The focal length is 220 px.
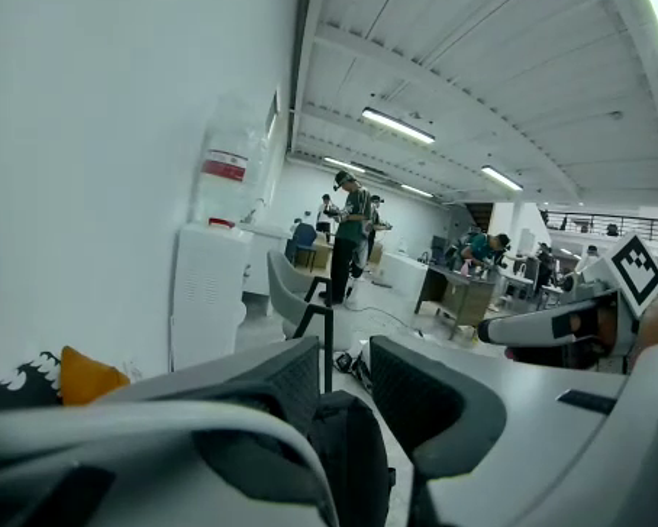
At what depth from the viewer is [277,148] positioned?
3645mm

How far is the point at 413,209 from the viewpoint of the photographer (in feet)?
15.52

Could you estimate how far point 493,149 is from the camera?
9.166 feet

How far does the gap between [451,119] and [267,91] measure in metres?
2.56

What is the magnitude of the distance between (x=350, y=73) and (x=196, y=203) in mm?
2569

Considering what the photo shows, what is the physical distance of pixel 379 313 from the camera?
2.74 metres

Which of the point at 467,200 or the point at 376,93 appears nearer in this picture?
the point at 376,93

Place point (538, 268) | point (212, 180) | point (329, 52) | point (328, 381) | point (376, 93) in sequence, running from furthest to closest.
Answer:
point (538, 268), point (376, 93), point (329, 52), point (328, 381), point (212, 180)

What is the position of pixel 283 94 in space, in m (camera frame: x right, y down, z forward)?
(-0.677, -2.349, 2.517)

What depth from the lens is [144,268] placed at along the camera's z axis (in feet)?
1.96

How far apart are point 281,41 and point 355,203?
69.62 inches

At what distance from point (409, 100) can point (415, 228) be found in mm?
3006

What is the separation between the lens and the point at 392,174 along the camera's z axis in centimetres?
443.0

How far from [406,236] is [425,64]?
12.088 feet

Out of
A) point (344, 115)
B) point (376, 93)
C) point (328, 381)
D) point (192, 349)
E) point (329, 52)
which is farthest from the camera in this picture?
point (344, 115)

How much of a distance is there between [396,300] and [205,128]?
130.04 inches

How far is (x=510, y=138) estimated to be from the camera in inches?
88.78

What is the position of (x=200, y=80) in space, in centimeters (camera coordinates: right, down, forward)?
(-45.6, -61.2, 54.0)

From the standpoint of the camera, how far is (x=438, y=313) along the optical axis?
10.220ft

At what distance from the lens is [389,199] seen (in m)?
4.68

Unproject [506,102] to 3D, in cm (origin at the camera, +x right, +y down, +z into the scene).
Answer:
(204.9, -180.0, 165.2)

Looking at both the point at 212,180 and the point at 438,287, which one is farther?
the point at 438,287

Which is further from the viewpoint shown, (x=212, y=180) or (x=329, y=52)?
(x=329, y=52)
